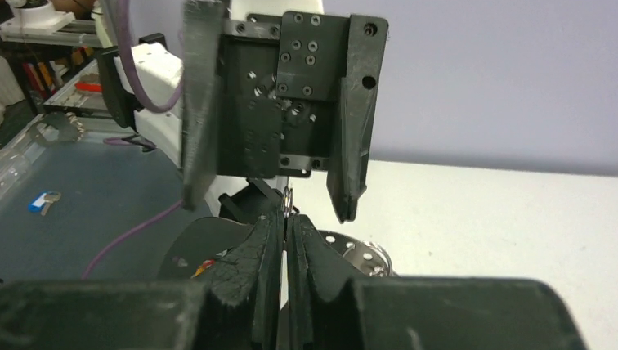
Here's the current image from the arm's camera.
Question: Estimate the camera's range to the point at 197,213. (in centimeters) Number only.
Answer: 60.4

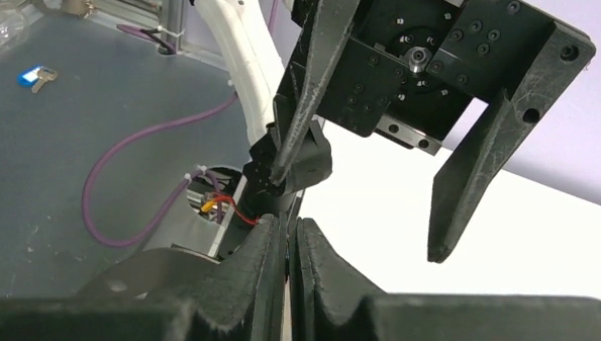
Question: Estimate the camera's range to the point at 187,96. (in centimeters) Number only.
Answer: 69.5

